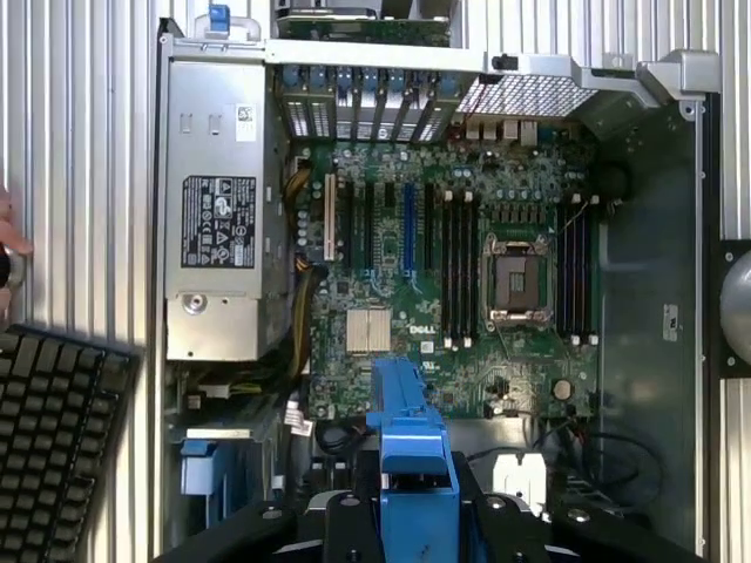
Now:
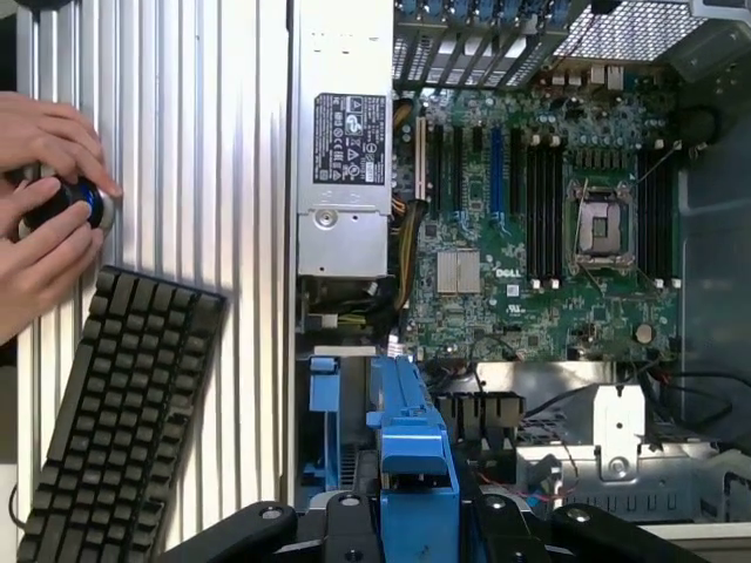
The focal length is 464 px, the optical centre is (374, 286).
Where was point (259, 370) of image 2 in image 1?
hidden
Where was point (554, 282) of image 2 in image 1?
[466, 340]
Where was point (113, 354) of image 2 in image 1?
[16, 417]
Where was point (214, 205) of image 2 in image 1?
[126, 261]
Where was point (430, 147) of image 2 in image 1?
[341, 202]
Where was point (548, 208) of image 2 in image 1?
[463, 263]
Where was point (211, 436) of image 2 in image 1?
[124, 494]
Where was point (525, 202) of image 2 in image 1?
[440, 257]
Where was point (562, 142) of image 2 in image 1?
[475, 198]
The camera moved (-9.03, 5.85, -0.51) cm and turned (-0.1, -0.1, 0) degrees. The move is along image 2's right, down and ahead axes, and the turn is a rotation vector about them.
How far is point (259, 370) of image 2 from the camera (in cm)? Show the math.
In image 1: hidden, so can't triangulate
Estimated depth: about 48.9 cm
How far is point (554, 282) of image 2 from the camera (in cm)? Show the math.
In image 1: (466, 340)
Lens distortion: small
Without the rotation = (466, 340) rotated by (0.1, 0.1, 0) degrees = (467, 339)
Disparity in x = 467 - 554 = -87 px
Pixels from centre = 467 - 374 = 93 px
Depth = (focal length * move right - pixels from centre * move ahead) / disparity = (464 * (-9.03) - 93 * (-0.51)) / (-87) = (-4189.92 - (-47.43)) / (-87) = -4142.49 / (-87) = 47.6 cm
